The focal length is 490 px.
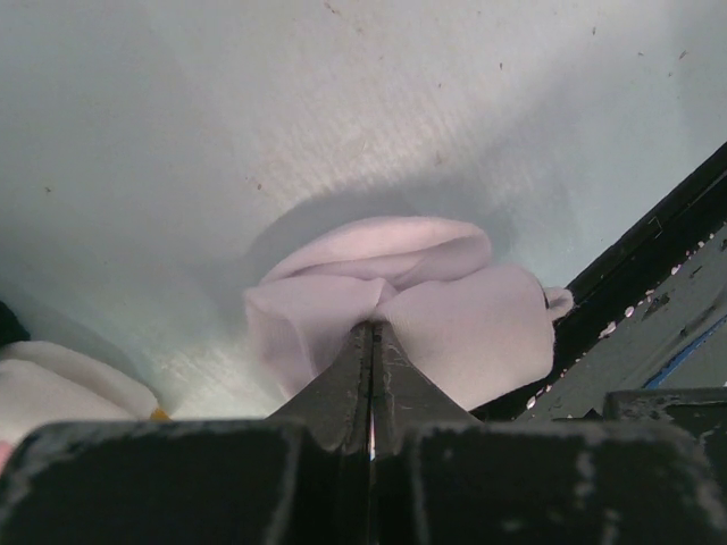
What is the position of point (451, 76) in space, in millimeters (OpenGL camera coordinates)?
(28, 62, -153)

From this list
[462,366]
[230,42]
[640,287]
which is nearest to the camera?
[230,42]

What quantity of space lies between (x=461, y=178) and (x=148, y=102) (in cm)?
9.9

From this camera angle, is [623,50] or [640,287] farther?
[640,287]

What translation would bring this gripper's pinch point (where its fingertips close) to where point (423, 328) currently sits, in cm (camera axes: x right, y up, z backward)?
(1.4, 0.2, 0.8)

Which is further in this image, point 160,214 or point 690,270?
point 690,270

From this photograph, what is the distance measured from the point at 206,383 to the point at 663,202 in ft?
0.699

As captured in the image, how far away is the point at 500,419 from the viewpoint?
225 mm

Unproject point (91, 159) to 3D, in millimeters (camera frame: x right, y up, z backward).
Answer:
(-67, 28, -121)

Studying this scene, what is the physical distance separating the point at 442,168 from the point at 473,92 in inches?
1.03

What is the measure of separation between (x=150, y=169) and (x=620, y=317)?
0.703 feet

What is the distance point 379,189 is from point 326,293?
0.132ft

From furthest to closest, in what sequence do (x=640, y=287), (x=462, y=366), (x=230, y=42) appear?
(x=640, y=287), (x=462, y=366), (x=230, y=42)

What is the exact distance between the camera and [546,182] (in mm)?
185

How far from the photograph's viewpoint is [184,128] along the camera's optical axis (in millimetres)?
127

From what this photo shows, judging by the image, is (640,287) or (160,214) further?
(640,287)

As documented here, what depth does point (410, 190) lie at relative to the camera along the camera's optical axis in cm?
16.1

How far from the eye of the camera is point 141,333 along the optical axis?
141 mm

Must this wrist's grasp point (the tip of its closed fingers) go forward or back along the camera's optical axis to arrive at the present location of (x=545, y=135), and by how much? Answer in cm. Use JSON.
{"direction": "forward", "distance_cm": 2.8}

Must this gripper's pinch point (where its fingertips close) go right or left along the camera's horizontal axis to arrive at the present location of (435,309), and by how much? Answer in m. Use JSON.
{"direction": "right", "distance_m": 0.018}

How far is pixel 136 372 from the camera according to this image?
14.4 centimetres

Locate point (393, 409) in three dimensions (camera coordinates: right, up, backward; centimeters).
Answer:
(0.5, -2.3, -8.2)

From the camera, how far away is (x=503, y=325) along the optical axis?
0.144 m

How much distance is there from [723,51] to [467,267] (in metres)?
0.158

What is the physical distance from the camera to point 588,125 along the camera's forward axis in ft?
0.603

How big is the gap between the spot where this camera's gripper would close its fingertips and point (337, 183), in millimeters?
47

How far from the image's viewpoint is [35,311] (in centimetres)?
12.8
